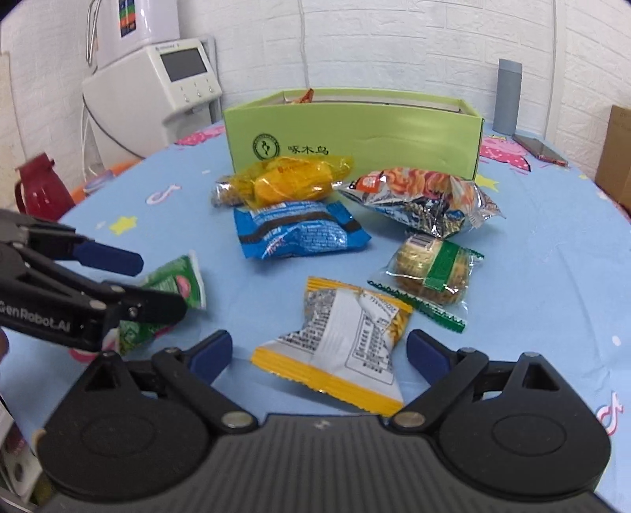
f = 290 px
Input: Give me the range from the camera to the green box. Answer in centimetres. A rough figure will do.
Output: Approximately 26 centimetres.
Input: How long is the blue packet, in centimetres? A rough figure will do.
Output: My estimate is 10 centimetres.
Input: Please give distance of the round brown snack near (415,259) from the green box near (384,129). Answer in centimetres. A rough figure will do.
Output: Close to 15 centimetres.
